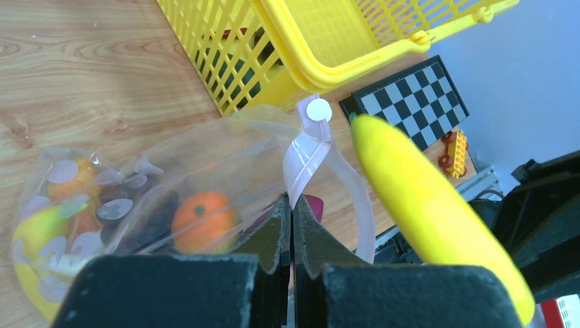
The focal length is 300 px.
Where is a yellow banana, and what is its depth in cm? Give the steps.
Position in the image: (448, 235)
Opposite edges: (411, 245), (464, 201)
Size in pixels = √((464 − 411)² + (245 − 201)²) = 69 px
True size ≈ 3.5 cm
Distance = focal length × true size ÷ size in pixels = 300 × 3.5 ÷ 69 = 15.2 cm
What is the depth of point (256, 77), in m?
0.280
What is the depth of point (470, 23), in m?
0.347
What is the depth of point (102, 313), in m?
0.030
